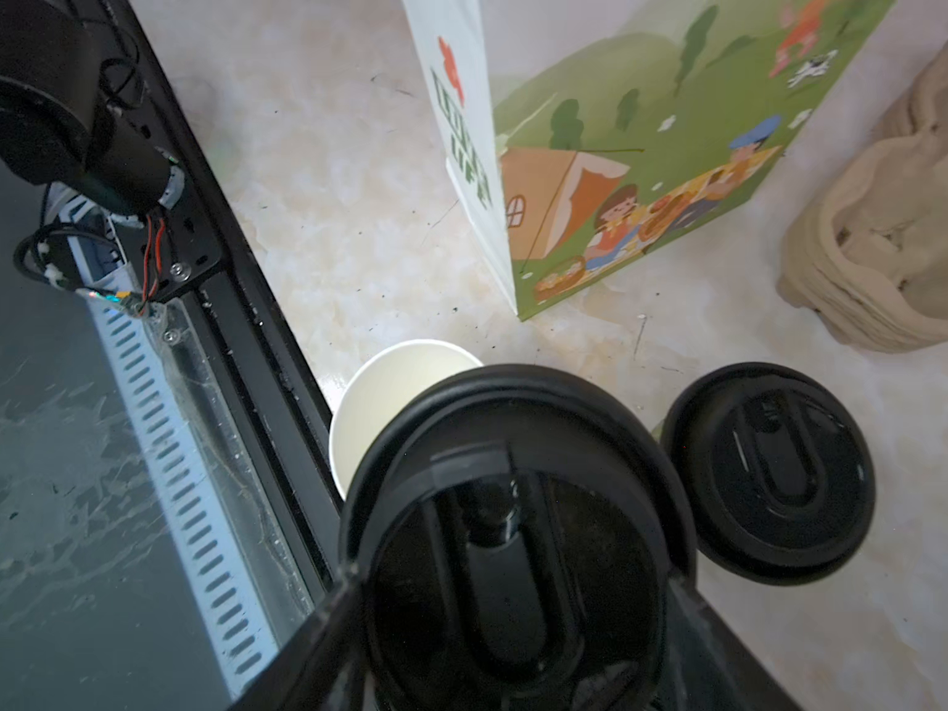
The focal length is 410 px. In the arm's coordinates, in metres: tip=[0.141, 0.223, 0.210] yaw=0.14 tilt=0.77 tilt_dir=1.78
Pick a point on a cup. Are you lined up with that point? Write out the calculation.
Cup: pixel (414, 363)
Where the gripper would land, going straight down: (525, 519)
Offset right in the picture: about -0.056 m
Offset up in the picture: about 0.079 m
Picture right, in the arm's axes = (cos(yaw), sin(yaw)) = (cos(0.14), sin(0.14)) = (0.990, 0.140)
Picture up, in the arm's axes = (-sin(yaw), cos(yaw)) = (-0.140, 0.990)
Move = offset right * picture right + offset up * picture up = -0.056 * (0.990, 0.140) + 0.079 * (-0.140, 0.990) = (-0.067, 0.070) m
Goal = tip + move = (0.141, 0.223) + (-0.067, 0.070) = (0.074, 0.293) m
Distance to move = sqrt((-0.067)^2 + 0.070^2) = 0.097 m
Lined up (within 0.02 m)? 0.097 >= 0.02, so no
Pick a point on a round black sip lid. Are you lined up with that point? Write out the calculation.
Round black sip lid: pixel (764, 443)
Where the gripper would land, going straight down: (525, 519)
Offset right in the picture: about 0.103 m
Offset up in the picture: about 0.037 m
Picture right, in the arm's axes = (cos(yaw), sin(yaw)) = (cos(0.14), sin(0.14)) = (0.990, 0.140)
Picture up, in the arm's axes = (-sin(yaw), cos(yaw)) = (-0.140, 0.990)
Move = offset right * picture right + offset up * picture up = 0.103 * (0.990, 0.140) + 0.037 * (-0.140, 0.990) = (0.097, 0.051) m
Goal = tip + move = (0.141, 0.223) + (0.097, 0.051) = (0.238, 0.274) m
Distance to move = sqrt(0.097^2 + 0.051^2) = 0.110 m
Lined up (within 0.02 m)? 0.110 >= 0.02, so no
